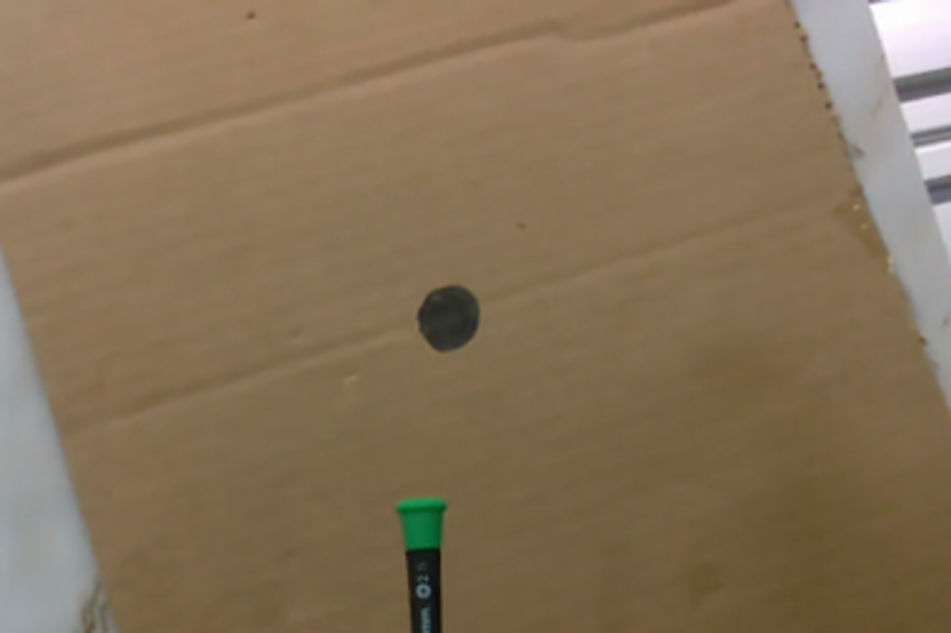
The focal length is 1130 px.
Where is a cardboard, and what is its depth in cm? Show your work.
Position in the image: (271, 163)
Edges: (100, 565), (910, 321)
Size in pixels = sqrt((910 - 100)^2 + (565 - 321)^2) = 846 px
Real size: about 28.8 cm
Depth = focal length * real size / size in pixels = 1130 * 28.8 / 846 = 38.5 cm
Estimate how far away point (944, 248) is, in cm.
41.0
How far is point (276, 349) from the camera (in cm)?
37.7
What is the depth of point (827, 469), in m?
0.39
